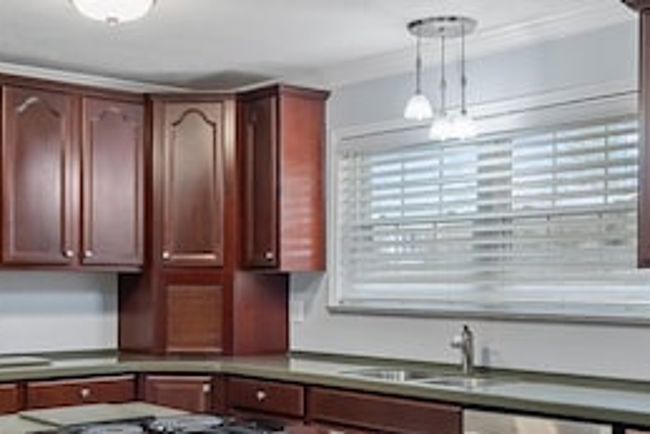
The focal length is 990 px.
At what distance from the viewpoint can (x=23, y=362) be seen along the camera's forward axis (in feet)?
14.9

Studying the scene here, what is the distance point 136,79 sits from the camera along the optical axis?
17.0 feet

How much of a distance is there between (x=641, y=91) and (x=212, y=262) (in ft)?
7.75

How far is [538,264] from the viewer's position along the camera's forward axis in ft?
13.5

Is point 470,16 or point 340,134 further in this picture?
point 340,134

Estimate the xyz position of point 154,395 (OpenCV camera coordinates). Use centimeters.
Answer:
(-80, 84, 458)

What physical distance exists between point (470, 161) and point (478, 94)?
0.29 meters

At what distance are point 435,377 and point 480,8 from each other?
1.52 meters

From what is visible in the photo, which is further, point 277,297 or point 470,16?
point 277,297

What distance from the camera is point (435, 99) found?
4.53m

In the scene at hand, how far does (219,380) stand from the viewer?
459 cm

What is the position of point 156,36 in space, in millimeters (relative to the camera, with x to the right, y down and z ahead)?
(-725, -770, 4310)

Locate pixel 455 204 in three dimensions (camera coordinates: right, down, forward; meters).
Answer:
(0.58, -0.05, 4.48)

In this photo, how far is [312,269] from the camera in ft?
16.4

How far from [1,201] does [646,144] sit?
2805 mm

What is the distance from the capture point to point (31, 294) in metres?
4.95

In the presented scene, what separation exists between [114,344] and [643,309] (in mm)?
2811

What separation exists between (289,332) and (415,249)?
0.97 m

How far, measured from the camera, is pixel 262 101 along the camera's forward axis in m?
4.94

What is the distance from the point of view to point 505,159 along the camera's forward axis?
14.0ft
